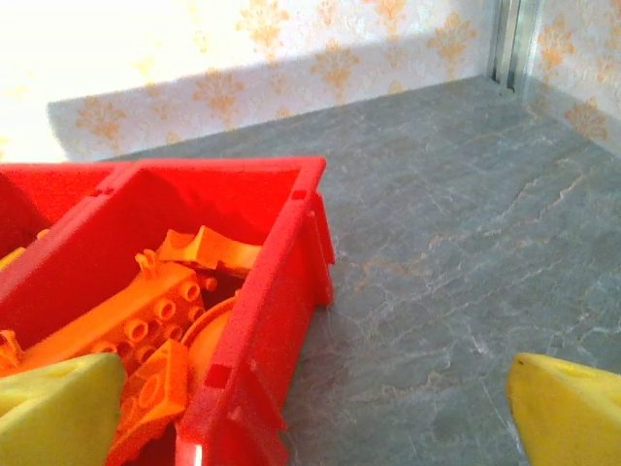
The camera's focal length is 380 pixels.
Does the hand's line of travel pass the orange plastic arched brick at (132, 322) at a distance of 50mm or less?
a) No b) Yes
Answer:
a)
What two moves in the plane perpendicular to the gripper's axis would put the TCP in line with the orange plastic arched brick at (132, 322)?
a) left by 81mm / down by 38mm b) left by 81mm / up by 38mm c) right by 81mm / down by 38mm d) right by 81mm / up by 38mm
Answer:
a)
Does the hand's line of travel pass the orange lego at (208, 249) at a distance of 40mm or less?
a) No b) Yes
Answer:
a)
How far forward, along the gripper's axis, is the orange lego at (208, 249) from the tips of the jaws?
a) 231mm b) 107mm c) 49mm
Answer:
b)
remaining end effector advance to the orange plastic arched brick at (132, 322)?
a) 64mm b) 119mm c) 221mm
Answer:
a)
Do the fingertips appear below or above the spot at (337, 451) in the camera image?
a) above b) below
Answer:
a)
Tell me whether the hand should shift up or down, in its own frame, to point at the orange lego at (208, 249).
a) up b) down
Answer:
b)
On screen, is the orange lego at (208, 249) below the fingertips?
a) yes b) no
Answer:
b)
